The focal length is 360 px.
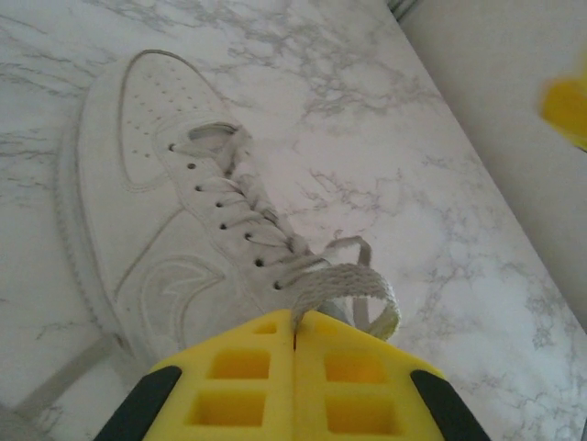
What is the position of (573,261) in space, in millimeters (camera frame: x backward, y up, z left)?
(-580, -69, -460)

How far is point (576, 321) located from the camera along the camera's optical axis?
21.45 inches

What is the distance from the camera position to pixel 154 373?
0.206 ft

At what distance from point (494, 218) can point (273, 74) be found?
387 millimetres

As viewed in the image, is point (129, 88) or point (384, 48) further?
point (384, 48)

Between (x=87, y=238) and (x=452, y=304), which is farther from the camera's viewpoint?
(x=452, y=304)

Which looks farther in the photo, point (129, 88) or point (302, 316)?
point (129, 88)

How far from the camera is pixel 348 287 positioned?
80 mm

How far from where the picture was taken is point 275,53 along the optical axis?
375mm

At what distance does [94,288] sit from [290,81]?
0.282 meters

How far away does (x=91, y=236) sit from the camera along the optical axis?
0.537ft

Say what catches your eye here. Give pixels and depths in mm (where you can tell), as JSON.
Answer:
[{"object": "marble worktop", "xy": [386, 165], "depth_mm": 407}, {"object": "flat white lace", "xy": [344, 280]}, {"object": "sneaker", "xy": [152, 211], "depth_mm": 160}]

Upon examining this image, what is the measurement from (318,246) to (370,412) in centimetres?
22.9

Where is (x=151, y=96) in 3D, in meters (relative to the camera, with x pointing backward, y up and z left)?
(-0.188, 0.065, 0.074)

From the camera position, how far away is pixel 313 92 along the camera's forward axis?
385mm

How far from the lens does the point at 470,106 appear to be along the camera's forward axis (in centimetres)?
64.6

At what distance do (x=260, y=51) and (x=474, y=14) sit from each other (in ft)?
1.547

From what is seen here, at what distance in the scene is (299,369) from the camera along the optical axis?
65 mm
